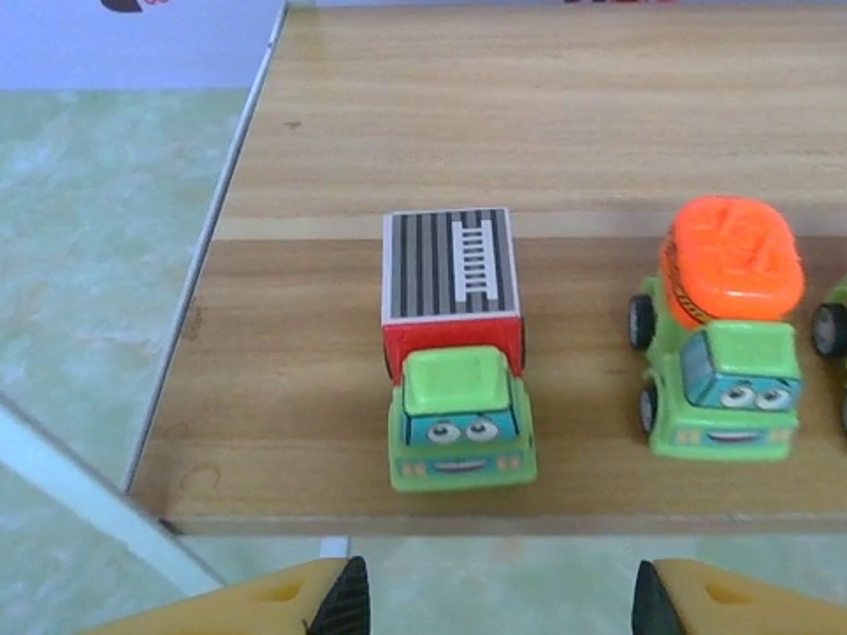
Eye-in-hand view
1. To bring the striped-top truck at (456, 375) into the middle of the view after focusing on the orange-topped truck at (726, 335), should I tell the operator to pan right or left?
left
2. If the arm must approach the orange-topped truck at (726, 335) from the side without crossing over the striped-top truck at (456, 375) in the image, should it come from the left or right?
right
